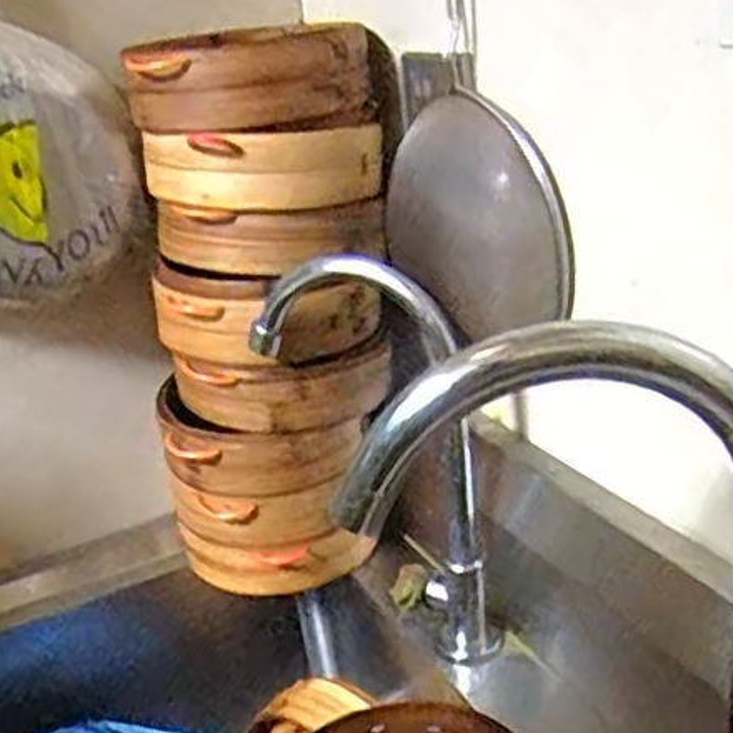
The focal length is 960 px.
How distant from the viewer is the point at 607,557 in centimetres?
58.3

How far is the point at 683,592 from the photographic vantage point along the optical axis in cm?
52.5

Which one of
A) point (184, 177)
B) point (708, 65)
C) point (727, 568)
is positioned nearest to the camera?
point (708, 65)

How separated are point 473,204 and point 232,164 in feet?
0.562

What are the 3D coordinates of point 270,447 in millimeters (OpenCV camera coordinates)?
(-74, 63, 740)

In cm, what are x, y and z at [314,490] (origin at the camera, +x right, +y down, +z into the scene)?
(-4.2, 10.0, 76.0)

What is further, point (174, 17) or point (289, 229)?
point (174, 17)

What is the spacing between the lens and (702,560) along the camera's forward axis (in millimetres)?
529

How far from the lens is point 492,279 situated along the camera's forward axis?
632mm

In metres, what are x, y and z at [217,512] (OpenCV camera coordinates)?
(-0.120, 0.118, 0.770)

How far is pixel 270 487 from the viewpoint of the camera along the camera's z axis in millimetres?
749

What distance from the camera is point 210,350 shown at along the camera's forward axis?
2.379ft

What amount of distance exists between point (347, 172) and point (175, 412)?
0.237 meters

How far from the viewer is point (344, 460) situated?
0.769 metres

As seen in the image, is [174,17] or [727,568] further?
[174,17]

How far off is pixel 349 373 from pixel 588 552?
0.777ft

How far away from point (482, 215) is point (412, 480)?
284 mm

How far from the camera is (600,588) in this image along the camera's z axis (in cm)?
58.6

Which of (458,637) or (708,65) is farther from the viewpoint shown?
(458,637)

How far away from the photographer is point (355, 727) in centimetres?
62.7

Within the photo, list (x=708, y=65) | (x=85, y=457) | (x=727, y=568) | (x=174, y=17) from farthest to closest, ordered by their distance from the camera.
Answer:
(x=85, y=457)
(x=174, y=17)
(x=727, y=568)
(x=708, y=65)

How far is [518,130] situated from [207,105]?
0.692 ft

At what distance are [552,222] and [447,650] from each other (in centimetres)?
32.8
